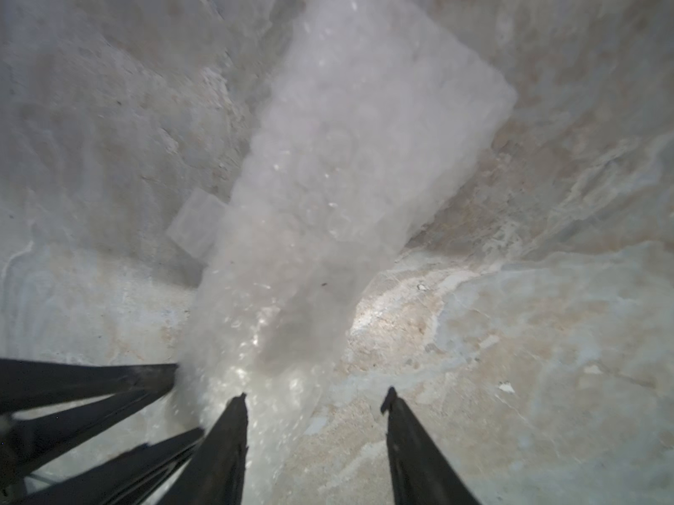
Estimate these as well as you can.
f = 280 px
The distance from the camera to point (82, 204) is 17.9 cm.
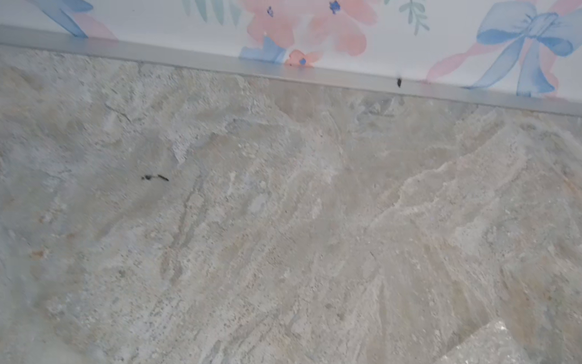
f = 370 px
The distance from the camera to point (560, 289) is 35.3 cm.
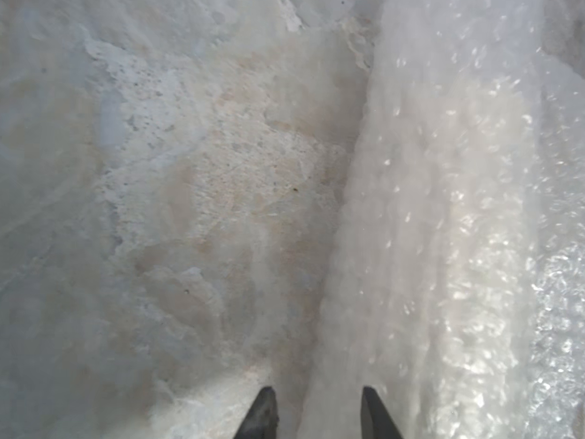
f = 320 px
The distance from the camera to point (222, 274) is 13.5 cm.
